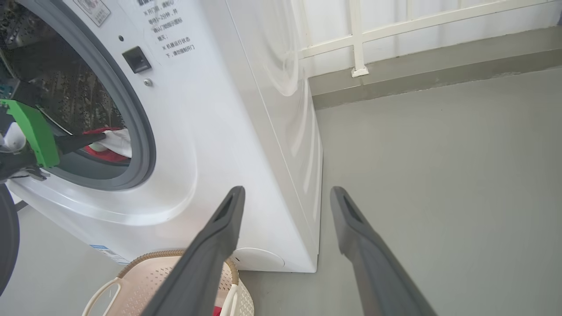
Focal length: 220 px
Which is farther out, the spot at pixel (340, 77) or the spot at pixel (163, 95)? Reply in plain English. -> It's the spot at pixel (340, 77).
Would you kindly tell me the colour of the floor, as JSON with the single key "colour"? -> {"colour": "grey"}
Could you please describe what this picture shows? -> A gripper's two dark fingers are seen in front of an open white front-loading machine, with a basket below it and a grey floor and pale railing to the right.
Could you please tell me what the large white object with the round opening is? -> It is a front-loading washing machine.
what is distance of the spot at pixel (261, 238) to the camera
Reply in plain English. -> Its depth is about 14.3 inches.
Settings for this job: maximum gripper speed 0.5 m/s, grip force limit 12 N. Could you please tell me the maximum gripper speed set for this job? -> The maximum gripper speed is 0.5 m/s.
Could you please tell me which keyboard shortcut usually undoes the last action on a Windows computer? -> Ctrl+Z
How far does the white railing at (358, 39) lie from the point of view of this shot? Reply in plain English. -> 35.5 inches or so.
